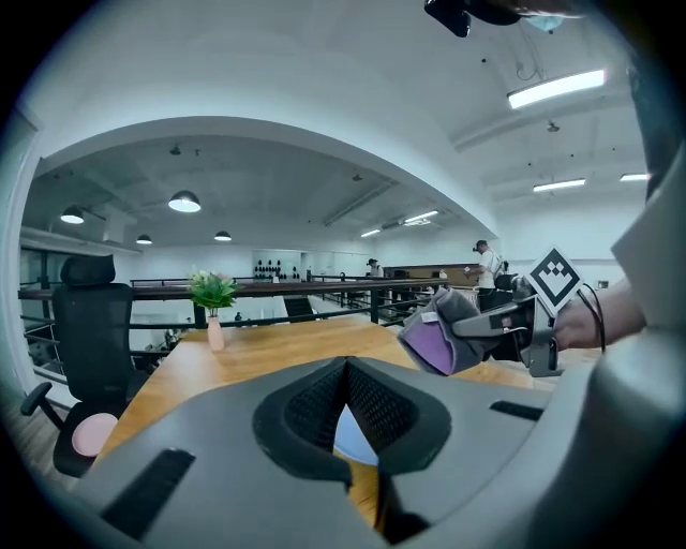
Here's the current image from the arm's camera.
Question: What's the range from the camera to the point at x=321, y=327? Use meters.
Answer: Measured from the camera, the point at x=321, y=327 is 0.9 metres away.

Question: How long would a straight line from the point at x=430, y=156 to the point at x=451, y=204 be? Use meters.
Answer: The point at x=451, y=204 lies at a distance from the point at x=430, y=156 of about 0.9 metres.

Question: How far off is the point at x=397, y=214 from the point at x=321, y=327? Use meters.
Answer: The actual distance between the point at x=321, y=327 and the point at x=397, y=214 is close to 5.4 metres.

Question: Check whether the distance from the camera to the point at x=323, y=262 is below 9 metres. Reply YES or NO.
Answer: YES.

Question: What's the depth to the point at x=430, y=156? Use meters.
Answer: Measured from the camera, the point at x=430, y=156 is 1.9 metres away.

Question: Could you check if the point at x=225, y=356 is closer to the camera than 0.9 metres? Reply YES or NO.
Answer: YES.

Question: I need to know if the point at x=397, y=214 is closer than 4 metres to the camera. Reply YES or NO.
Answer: NO.

